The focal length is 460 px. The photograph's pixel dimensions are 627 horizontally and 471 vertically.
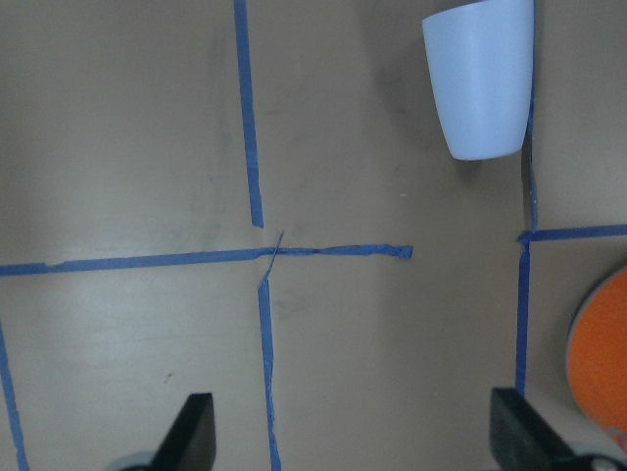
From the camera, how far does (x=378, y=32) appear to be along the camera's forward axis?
37.6 cm

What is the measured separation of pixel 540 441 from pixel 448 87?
0.910 feet

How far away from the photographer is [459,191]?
40.1 cm

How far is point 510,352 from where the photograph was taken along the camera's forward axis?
428 millimetres

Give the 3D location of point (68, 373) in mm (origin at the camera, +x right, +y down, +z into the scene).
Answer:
(-229, 127, 421)

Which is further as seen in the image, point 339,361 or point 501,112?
point 339,361

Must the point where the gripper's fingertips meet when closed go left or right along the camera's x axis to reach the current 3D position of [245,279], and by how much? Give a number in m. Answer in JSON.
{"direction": "left", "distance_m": 0.075}

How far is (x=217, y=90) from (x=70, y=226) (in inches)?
6.88

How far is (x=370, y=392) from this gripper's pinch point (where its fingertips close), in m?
0.288

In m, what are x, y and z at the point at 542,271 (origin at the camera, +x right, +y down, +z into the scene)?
(0.208, 0.031, 0.415)

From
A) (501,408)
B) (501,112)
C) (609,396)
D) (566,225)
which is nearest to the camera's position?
(501,408)

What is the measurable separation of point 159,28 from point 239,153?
0.118 meters

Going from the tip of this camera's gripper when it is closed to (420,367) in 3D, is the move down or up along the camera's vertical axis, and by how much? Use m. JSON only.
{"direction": "down", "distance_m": 0.065}

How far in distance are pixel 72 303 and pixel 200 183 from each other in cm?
16.1

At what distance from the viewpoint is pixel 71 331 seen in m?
0.414

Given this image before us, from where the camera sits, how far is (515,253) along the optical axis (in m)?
0.412

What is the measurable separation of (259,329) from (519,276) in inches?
9.58

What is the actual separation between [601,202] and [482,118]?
16.4cm

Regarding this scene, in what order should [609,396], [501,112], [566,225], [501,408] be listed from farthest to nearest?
[566,225] → [609,396] → [501,112] → [501,408]

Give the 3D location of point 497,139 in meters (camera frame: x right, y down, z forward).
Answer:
(0.134, -0.071, 0.334)

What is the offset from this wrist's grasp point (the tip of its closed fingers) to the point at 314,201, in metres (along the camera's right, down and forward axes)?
(-0.012, -0.089, 0.239)

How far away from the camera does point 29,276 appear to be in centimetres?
40.5

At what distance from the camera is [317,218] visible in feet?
1.318

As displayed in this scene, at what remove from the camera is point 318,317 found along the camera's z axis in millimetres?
418

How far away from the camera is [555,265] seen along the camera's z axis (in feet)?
1.360

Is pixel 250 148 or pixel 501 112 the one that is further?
pixel 250 148

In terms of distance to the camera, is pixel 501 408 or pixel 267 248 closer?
pixel 501 408
